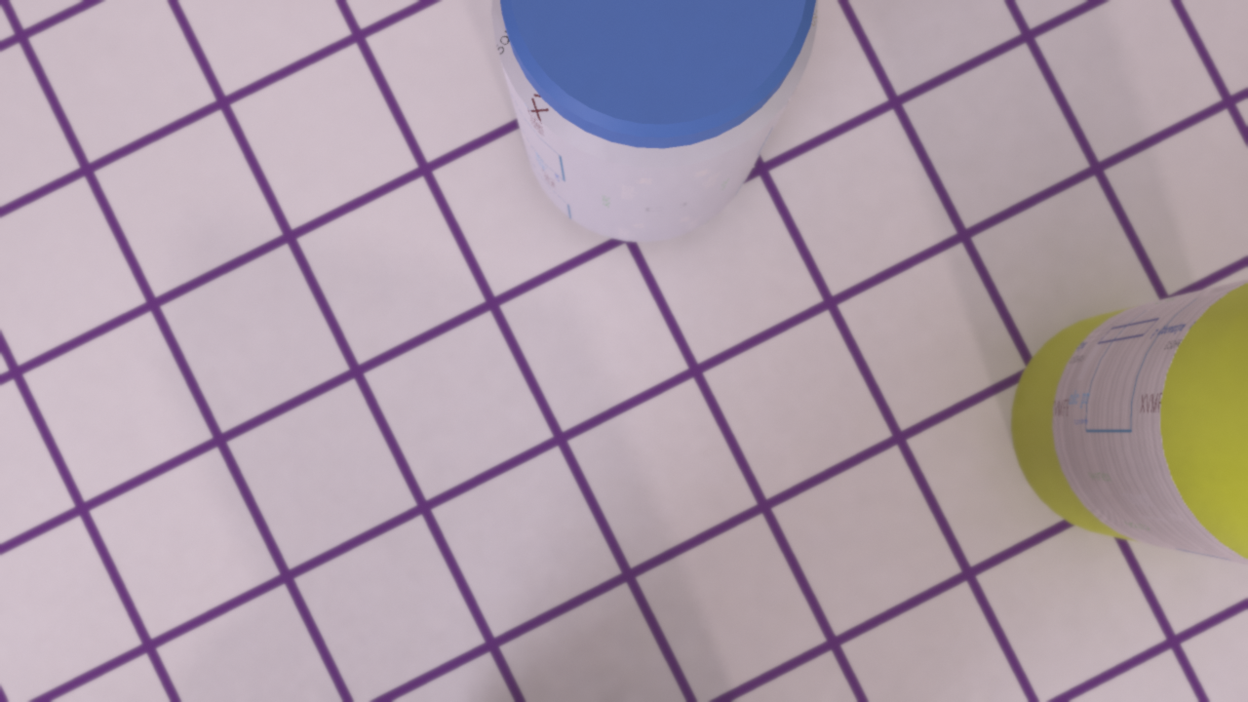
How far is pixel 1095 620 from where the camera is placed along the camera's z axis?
1.390 feet

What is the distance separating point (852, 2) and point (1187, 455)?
0.592ft

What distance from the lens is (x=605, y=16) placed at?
28.5 cm

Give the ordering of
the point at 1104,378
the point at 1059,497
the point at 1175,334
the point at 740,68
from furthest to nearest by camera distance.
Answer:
the point at 1059,497 > the point at 1104,378 > the point at 1175,334 > the point at 740,68

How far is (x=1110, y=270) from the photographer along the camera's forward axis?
1.406ft

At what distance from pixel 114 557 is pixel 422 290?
0.354 feet

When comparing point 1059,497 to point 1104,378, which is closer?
point 1104,378

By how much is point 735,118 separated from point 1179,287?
0.634 ft

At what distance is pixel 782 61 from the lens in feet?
0.935

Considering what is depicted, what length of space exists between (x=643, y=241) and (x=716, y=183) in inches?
2.97

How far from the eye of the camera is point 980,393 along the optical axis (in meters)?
0.426

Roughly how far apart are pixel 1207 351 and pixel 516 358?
189mm

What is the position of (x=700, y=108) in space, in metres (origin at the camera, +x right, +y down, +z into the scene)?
(0.014, -0.043, 0.284)

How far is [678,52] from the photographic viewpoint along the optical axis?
0.285 meters

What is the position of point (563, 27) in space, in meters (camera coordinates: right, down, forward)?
(-0.011, -0.058, 0.285)

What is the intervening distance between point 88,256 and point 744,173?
0.181 meters

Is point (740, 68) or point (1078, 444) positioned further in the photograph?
point (1078, 444)

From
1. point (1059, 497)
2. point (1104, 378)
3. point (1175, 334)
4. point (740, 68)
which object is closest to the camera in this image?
point (740, 68)

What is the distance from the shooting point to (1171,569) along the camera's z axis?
1.393ft

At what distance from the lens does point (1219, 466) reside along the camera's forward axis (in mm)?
286

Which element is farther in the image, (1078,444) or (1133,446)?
(1078,444)

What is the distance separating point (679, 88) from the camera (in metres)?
0.284

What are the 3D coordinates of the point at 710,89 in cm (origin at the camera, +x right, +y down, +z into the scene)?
(1.5, -4.7, 28.4)
